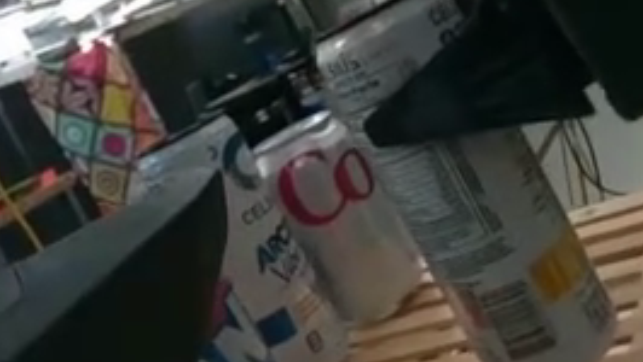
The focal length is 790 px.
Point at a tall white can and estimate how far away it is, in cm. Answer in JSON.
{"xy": [313, 165], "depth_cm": 45.3}
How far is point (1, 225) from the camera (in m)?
3.798
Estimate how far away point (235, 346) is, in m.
0.270
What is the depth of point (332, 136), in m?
0.465
